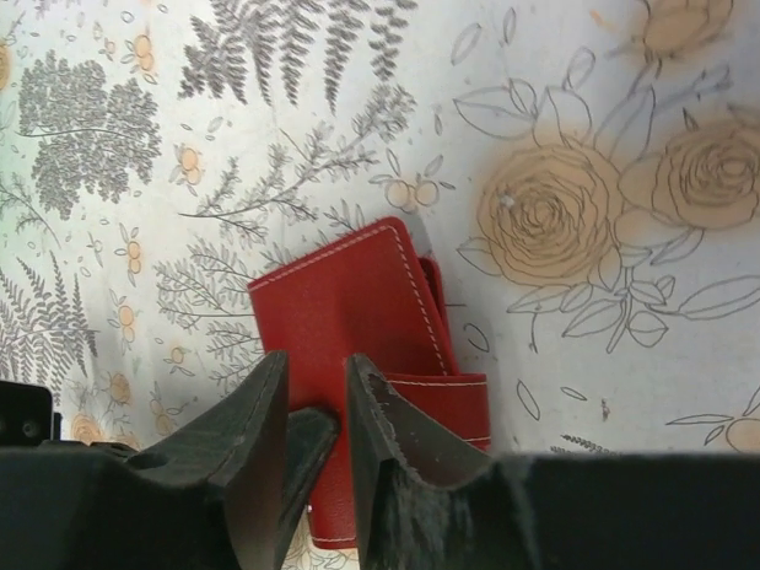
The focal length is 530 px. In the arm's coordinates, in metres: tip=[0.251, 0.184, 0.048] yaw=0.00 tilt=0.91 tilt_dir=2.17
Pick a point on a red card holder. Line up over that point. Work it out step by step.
Red card holder: at (351, 300)
Where the gripper would land: (376, 341)
Error right in the image: about -0.010 m
Error up in the image: about 0.013 m
Image right, in the arm's axes = (cos(yaw), sin(yaw)) = (cos(0.00), sin(0.00)) = (1.000, 0.000)
Image up, in the arm's axes = (-sin(yaw), cos(yaw)) = (0.000, 1.000)
Move = error right * image right + error up * image up = -0.010 * (1.000, 0.000) + 0.013 * (0.000, 1.000) = (-0.010, 0.013) m
Target = tip + move = (0.251, 0.184) + (-0.010, 0.013) = (0.241, 0.197) m
Distance to move = sqrt((-0.010)^2 + 0.013^2) = 0.016 m
Lined up before the move (within 0.02 m)? 0.016 < 0.02, so yes
